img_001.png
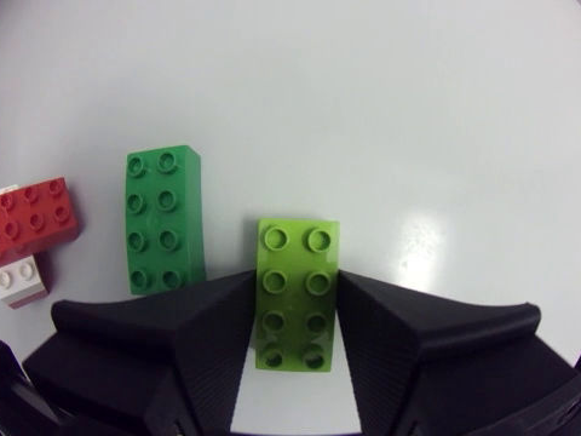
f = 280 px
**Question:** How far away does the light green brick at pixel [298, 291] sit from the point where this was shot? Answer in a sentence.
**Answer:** I'd estimate 9.9 centimeters.

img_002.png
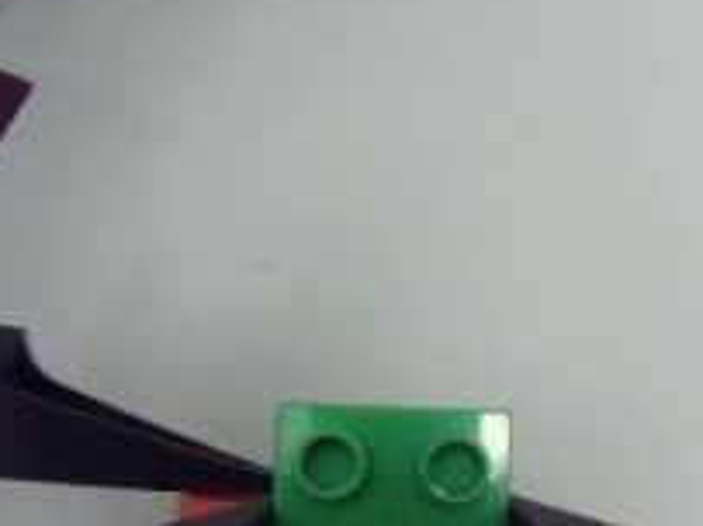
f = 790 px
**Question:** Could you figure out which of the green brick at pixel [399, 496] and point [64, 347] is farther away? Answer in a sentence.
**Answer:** That would be point [64, 347].

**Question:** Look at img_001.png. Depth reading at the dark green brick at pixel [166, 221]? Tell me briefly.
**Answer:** Roughly 10.5 centimeters.

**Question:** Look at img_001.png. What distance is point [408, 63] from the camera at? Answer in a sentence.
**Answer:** That's 12.7 centimeters.

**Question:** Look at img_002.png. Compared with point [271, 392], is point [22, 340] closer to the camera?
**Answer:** yes

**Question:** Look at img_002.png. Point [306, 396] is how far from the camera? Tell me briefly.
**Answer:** 35.0 centimeters from the camera.

